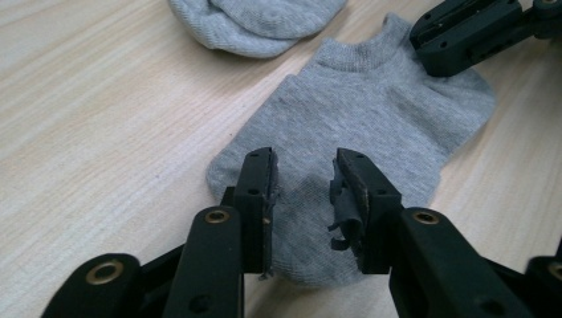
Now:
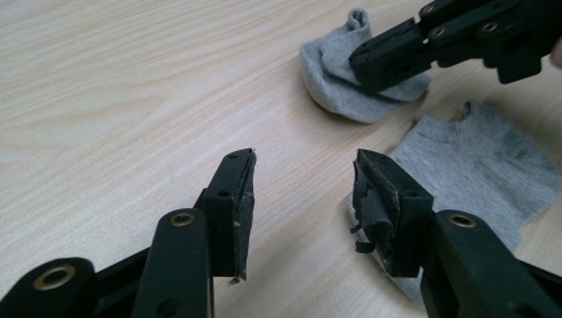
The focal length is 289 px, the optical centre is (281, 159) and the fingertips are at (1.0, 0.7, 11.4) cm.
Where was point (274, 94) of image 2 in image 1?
[142, 37]
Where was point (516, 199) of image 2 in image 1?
[436, 132]
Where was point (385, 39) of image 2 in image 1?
out of view
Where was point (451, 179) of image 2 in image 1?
[355, 117]
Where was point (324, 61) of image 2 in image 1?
out of view
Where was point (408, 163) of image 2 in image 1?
[296, 103]
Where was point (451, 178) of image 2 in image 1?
[355, 115]
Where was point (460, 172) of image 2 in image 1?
[368, 107]
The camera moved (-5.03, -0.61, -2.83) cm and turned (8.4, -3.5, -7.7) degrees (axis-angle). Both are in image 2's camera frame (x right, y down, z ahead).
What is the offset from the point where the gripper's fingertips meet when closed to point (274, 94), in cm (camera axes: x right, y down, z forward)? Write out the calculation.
Match in image 1: (142, 37)
Lens distortion: small
With the camera's turn undone = (142, 37) rotated by (-8.4, 3.5, 7.7) degrees = (183, 72)
Parallax in x = 183 - 274 = -91 px
Pixels from centre = 183 - 281 = -98 px
Depth = (focal length × move right - pixels from centre × move ahead) / parallax = (289 × (-5.03) - (-98) × (-2.83)) / (-91) = (-1453.67 - 277.34) / (-91) = -1731.01 / (-91) = 19.0 cm
Right of the camera = (x - centre x) × depth / focal length = (274 - 281) × 19.0 / 289 = -0.5 cm
Down from the camera = (y - centre y) × depth / focal length = (94 - 159) × 19.0 / 289 = -4.3 cm
Offset = (right, down, depth) - fingertips = (-0.5, -4.3, 19.0) - (1.0, 0.7, 11.4) = (-1.5, -5.0, 7.6) cm
Would the fingertips close on that exact spot? no
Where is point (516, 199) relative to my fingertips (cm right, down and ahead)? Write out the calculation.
Match in image 1: (436, 132)
Lens distortion: small
With the camera's turn undone = (436, 132) rotated by (-8.4, 3.5, 7.7) degrees = (459, 197)
Parallax in x = 459 - 516 = -57 px
Pixels from centre = 459 - 281 = 178 px
Depth = (focal length × move right - pixels from centre × move ahead) / parallax = (289 × (-5.03) - 178 × (-2.83)) / (-57) = (-1453.67 - (-503.74)) / (-57) = -949.93 / (-57) = 16.7 cm
Right of the camera ≈ 13.8 cm
Down from the camera ≈ 2.3 cm
Offset = (right, down, depth) - fingertips = (13.8, 2.3, 16.7) - (1.0, 0.7, 11.4) = (12.8, 1.6, 5.3) cm
Would the fingertips close on that exact spot? no
